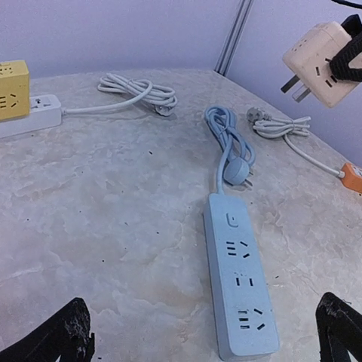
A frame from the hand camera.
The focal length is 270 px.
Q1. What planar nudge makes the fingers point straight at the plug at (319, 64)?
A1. right by 96 millimetres and up by 90 millimetres

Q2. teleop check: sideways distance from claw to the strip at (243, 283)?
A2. right by 36 millimetres

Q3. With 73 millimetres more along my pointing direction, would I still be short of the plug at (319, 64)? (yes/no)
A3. yes

